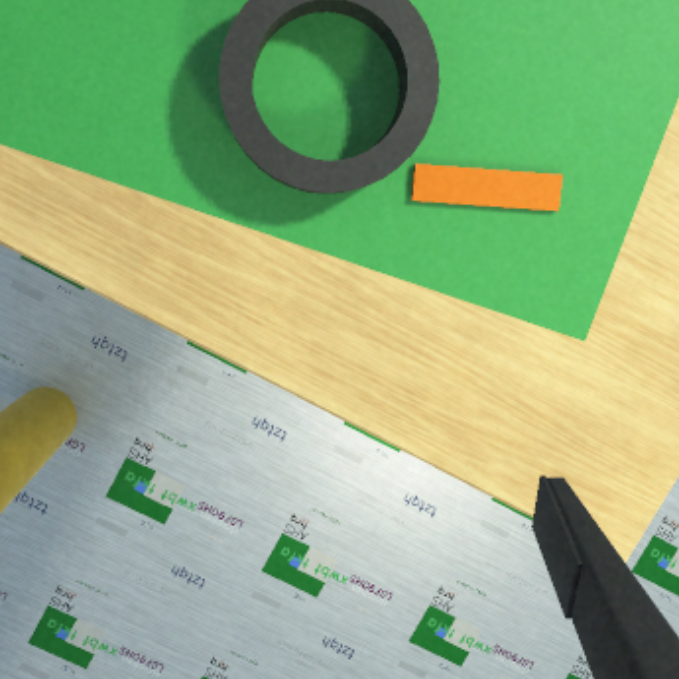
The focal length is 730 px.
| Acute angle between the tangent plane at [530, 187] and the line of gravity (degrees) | 90 |
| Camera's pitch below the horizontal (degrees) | 79 |
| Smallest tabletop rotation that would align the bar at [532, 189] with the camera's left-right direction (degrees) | 4 |
